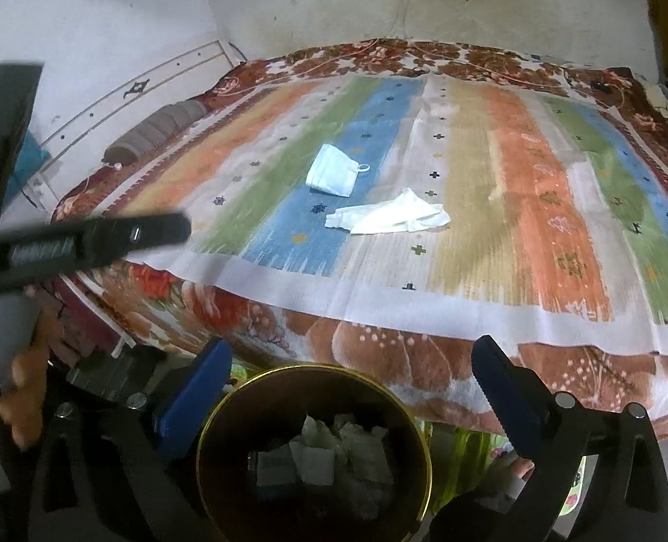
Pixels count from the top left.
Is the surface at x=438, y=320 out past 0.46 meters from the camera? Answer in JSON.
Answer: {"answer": false}
